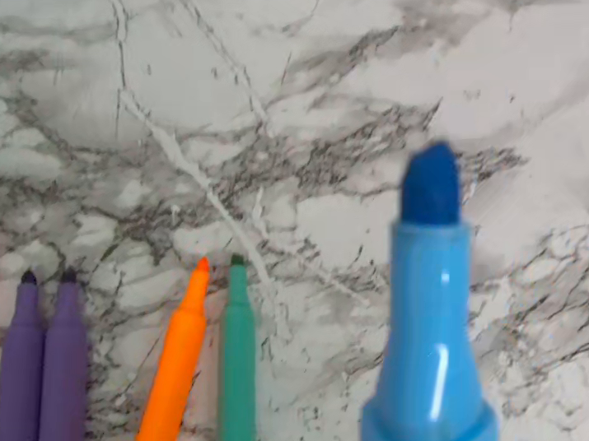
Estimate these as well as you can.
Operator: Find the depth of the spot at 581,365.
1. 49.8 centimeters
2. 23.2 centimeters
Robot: 2
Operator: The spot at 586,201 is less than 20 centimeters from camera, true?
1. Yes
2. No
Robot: 2
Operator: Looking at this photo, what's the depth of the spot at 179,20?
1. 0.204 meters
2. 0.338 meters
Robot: 2
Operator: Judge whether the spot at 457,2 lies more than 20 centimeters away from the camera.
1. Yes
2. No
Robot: 1
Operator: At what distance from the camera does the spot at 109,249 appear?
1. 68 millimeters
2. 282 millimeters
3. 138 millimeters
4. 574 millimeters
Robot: 2
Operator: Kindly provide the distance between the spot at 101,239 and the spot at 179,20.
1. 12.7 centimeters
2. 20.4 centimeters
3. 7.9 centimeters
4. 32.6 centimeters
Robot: 1
